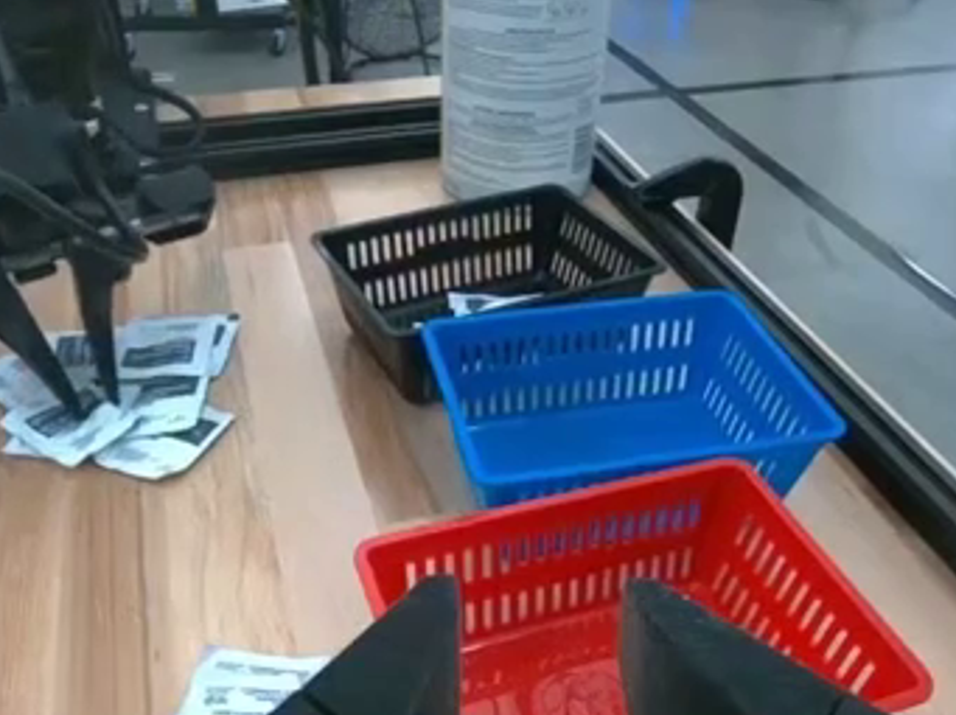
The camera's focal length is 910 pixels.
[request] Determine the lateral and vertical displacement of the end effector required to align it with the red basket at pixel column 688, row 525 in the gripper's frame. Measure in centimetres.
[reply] right by 7.8 and down by 9.3
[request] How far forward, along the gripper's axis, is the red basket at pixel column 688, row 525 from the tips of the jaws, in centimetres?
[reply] 22.2
